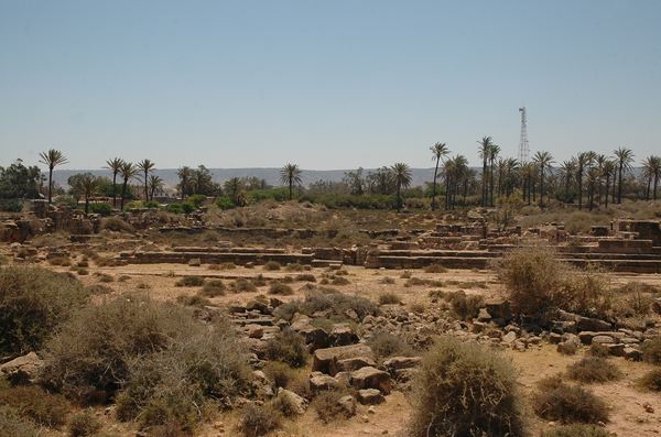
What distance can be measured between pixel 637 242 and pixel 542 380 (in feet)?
63.4

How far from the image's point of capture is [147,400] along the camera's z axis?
834 cm

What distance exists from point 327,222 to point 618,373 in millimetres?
37501

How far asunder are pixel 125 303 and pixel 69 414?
6.76ft

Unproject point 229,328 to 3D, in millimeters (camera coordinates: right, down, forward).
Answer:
(-1952, 2133, 11117)

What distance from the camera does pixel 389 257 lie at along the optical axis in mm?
26250

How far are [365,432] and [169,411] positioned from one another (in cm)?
271

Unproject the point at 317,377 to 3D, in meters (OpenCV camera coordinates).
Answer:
(-0.21, 2.62, 9.48)

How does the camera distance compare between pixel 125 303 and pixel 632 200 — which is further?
pixel 632 200

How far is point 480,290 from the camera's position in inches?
744

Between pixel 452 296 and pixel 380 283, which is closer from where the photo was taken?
pixel 452 296

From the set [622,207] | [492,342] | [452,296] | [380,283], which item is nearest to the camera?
[492,342]

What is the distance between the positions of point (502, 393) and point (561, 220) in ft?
130

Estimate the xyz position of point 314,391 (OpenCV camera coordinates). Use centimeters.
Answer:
(-25, 273, 908)

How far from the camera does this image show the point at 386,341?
36.4 feet

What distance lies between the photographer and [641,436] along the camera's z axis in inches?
300

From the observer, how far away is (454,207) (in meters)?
71.6

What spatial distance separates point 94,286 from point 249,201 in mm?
51031

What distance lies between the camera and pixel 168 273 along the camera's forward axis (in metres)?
23.2

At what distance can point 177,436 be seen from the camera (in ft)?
24.6

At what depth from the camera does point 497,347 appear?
11.9m

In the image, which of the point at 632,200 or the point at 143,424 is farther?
the point at 632,200

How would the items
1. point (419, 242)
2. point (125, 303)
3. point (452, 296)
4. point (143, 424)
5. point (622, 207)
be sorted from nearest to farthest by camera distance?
point (143, 424) → point (125, 303) → point (452, 296) → point (419, 242) → point (622, 207)
